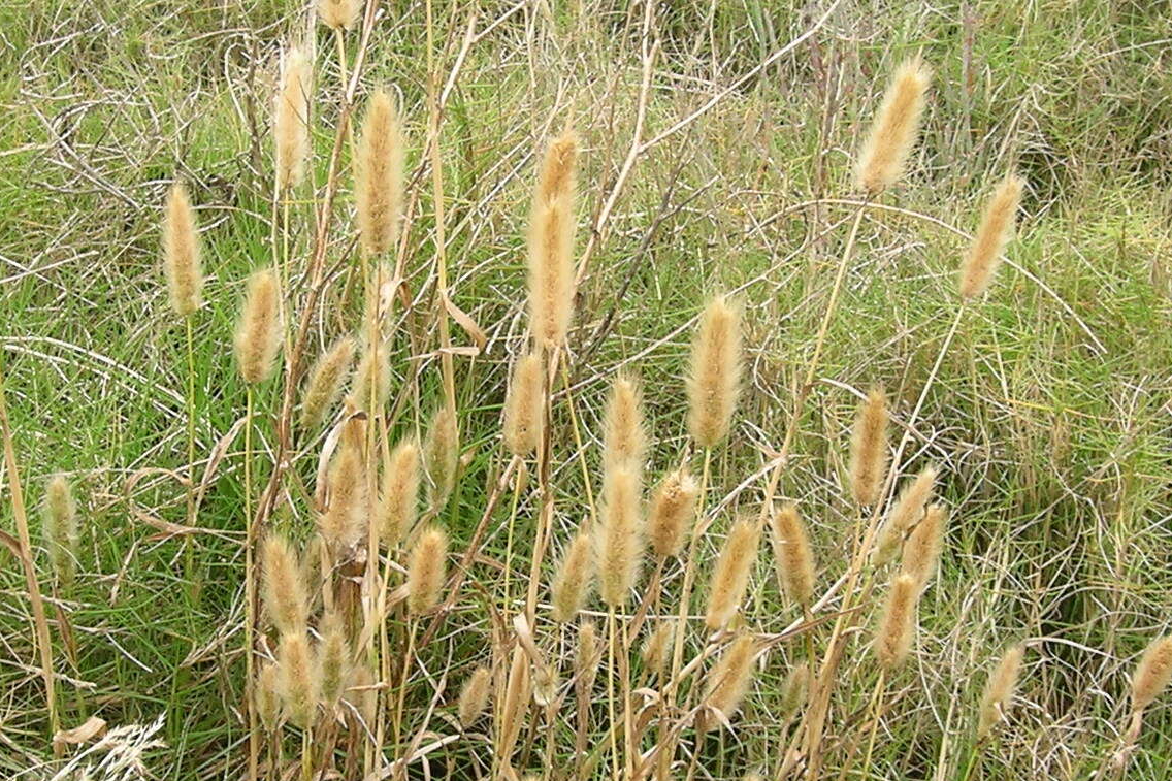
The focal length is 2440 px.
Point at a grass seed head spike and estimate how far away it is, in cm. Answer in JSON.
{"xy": [552, 246], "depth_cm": 87.3}
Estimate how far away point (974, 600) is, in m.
1.244
